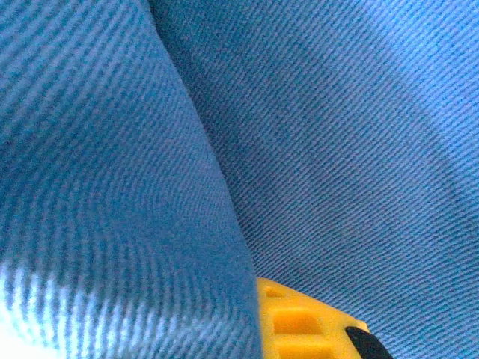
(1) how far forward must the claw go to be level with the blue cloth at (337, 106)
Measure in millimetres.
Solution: 26 millimetres along the approach axis.
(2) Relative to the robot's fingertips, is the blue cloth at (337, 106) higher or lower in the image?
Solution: In the image, the blue cloth at (337, 106) appears higher than the robot's fingertips.
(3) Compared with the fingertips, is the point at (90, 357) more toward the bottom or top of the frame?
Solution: The point at (90, 357) is nearer the bottom of the frame than the fingertips.
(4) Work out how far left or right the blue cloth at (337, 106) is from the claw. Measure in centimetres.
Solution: 3.1 centimetres right to line up with the blue cloth at (337, 106).
